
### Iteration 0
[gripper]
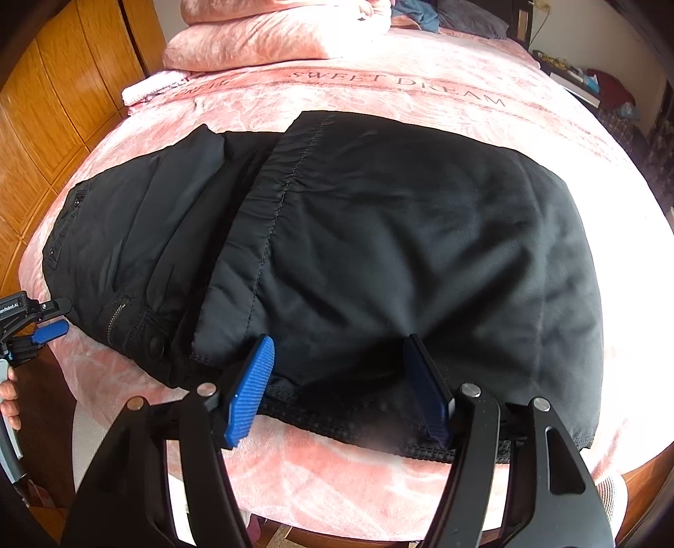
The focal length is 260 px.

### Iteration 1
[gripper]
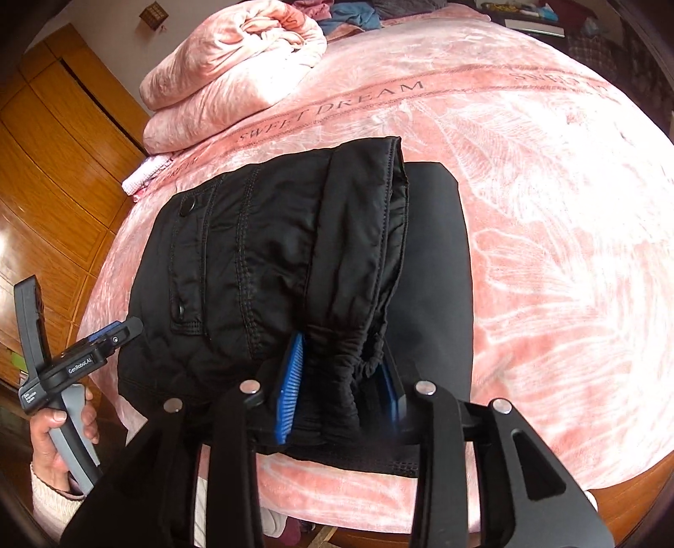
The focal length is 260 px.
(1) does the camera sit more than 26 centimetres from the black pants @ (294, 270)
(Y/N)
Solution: N.
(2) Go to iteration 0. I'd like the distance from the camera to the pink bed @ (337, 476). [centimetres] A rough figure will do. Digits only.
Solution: 11
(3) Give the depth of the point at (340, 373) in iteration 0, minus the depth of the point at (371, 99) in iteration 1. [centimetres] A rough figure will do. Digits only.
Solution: -25
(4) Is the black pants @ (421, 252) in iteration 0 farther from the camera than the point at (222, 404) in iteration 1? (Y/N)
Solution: Y.
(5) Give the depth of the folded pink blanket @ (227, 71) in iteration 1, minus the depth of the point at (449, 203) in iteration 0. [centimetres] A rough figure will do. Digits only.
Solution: 37
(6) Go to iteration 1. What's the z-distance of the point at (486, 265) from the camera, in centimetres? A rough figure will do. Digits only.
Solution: 17
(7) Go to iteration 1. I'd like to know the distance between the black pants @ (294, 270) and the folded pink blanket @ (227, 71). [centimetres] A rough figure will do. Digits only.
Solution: 74
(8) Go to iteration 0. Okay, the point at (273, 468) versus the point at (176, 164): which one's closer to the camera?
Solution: point at (273, 468)
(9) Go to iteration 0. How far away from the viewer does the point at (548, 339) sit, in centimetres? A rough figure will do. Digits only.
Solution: 10
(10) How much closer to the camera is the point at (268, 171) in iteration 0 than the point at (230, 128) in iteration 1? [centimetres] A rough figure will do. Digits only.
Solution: 45
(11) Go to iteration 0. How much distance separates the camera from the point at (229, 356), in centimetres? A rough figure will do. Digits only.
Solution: 11
